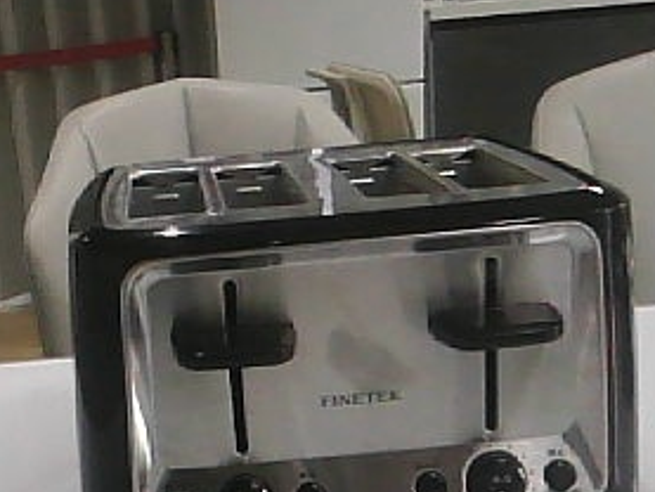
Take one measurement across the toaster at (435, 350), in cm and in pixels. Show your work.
True span ≈ 24.6 cm
Edges: (77, 368), (630, 341)
Span in the image = √((630 - 77)² + (368 - 341)²) = 554 px
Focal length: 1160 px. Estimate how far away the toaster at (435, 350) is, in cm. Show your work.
Distance from the camera = focal length × true span / span in the image = 1160 × 24.6 / 554 = 51.5 cm
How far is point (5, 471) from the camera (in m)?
0.71
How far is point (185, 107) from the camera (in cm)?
152.9
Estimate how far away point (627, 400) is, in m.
0.53
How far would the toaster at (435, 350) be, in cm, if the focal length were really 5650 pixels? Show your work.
Distance from the camera = focal length × true span / span in the image = 5650 × 24.6 / 554 = 250.9 cm
